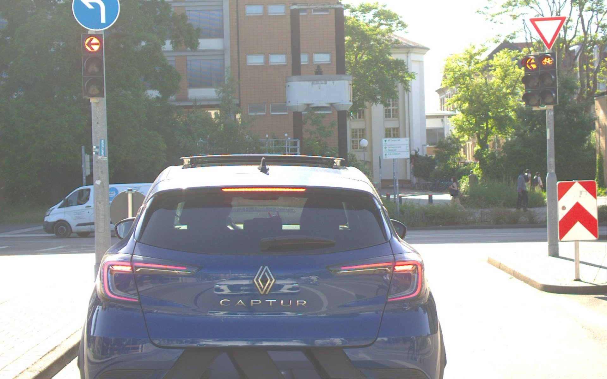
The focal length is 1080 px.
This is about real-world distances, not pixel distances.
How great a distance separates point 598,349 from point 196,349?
17.8 ft

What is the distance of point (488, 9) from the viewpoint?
68.2 m

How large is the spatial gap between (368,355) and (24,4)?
4865 cm

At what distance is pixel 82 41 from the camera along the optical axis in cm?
5120

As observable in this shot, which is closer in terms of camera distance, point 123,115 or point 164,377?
point 164,377

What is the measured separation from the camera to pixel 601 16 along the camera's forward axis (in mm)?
66072

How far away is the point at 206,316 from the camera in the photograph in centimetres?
489

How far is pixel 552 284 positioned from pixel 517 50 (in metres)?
61.3

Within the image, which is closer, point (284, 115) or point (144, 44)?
point (144, 44)

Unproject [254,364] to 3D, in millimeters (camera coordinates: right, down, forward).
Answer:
(-213, 801, 4882)

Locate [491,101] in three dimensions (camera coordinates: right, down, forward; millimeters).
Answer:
(13319, -5843, 75941)

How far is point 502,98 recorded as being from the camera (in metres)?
75.8

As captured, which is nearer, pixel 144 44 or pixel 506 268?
pixel 506 268

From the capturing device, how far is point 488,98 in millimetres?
75241

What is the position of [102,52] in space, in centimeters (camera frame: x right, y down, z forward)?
(-992, -661, 5409)

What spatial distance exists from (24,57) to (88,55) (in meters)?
2.98

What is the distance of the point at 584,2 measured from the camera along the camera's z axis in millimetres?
65521

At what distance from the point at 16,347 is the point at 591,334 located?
17.1ft

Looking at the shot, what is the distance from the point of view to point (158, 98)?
64.0 metres

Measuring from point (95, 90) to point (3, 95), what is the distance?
4.50 meters

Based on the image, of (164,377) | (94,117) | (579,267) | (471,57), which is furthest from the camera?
(471,57)

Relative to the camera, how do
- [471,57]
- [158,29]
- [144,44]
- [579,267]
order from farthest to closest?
[471,57], [144,44], [158,29], [579,267]

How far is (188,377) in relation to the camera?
4.81 metres
